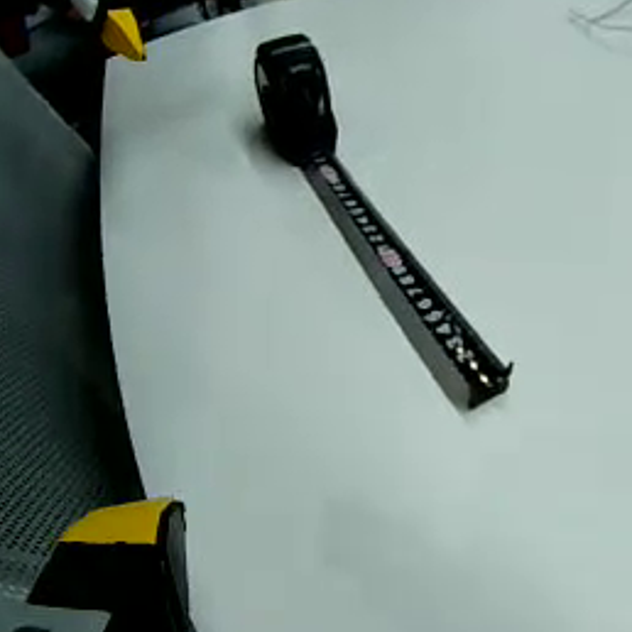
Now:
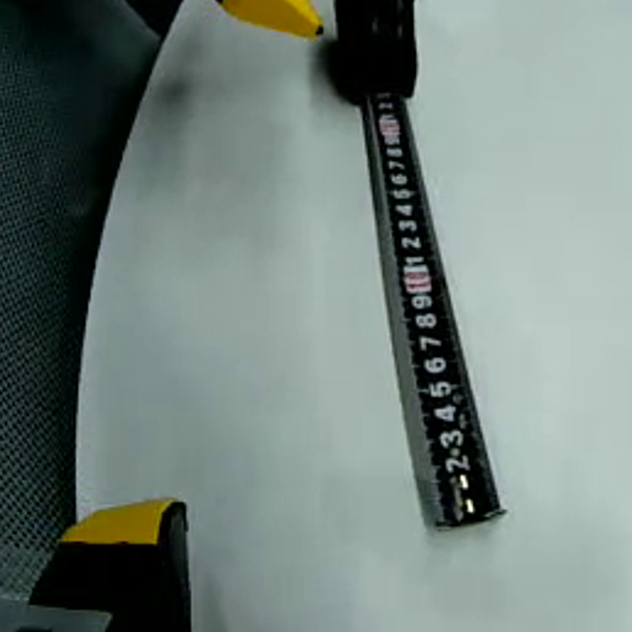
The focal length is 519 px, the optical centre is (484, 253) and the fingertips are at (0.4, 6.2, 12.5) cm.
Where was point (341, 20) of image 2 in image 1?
[265, 105]
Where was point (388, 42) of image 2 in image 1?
[314, 112]
